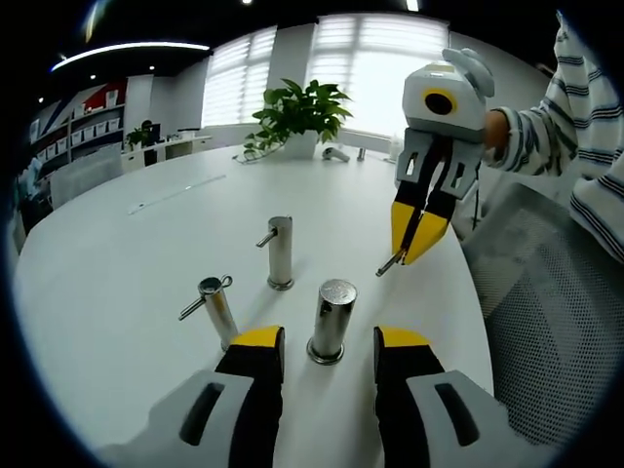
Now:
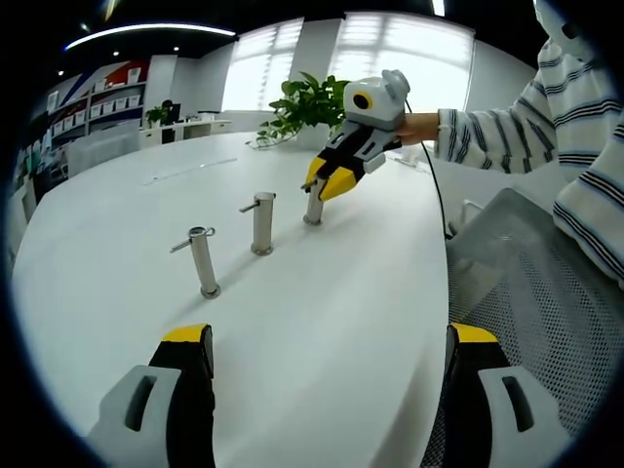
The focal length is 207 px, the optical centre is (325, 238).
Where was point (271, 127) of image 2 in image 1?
[257, 138]
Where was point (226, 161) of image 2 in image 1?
[214, 179]
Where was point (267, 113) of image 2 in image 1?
[248, 125]
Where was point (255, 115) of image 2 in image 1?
[236, 128]
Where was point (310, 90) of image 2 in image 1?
[294, 97]
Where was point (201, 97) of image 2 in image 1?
[180, 114]
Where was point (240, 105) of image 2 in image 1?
[219, 120]
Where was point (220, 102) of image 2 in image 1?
[200, 119]
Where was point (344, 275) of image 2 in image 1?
[378, 299]
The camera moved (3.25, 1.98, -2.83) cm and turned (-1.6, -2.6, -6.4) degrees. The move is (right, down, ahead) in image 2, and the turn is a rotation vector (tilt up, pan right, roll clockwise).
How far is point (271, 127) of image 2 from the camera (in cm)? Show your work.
Match in image 1: (257, 138)
Lens distortion: too large to triangulate
Estimated depth: about 74.3 cm
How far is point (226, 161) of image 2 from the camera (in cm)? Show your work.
Match in image 1: (214, 179)
Lens distortion: too large to triangulate
Estimated depth: about 50.7 cm
